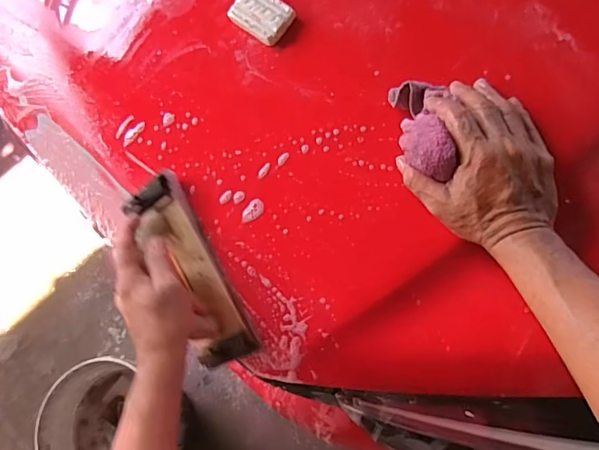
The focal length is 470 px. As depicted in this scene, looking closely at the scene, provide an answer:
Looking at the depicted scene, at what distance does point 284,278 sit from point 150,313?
0.472 feet

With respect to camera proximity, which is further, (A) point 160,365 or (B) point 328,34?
(B) point 328,34

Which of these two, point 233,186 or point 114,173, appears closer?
point 233,186

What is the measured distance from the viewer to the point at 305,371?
0.521 metres

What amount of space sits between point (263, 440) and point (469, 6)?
1.192 metres

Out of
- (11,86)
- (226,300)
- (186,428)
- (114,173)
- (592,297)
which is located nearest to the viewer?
(592,297)

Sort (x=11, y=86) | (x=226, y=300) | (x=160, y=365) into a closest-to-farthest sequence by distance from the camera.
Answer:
(x=160, y=365)
(x=226, y=300)
(x=11, y=86)

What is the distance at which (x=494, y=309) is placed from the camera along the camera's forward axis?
1.520 ft

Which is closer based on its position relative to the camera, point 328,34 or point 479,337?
point 479,337

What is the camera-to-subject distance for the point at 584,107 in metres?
0.474

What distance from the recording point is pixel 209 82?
554 millimetres

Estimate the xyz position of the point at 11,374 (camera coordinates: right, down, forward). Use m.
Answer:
(-0.908, 0.469, 1.430)

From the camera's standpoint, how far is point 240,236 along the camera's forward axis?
0.525m

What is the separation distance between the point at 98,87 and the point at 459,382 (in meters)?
0.552

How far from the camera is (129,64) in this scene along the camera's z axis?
1.919ft

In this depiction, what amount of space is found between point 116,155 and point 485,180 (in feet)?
1.410

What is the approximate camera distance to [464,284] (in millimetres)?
473

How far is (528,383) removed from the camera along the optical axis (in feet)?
1.486

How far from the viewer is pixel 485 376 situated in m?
0.470

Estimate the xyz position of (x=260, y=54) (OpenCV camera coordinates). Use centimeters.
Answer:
(-4.7, -19.9, 54.4)

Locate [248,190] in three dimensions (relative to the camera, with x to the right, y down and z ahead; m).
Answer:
(-0.059, -0.039, 0.526)

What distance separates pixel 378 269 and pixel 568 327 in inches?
6.91

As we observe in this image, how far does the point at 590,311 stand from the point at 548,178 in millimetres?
134
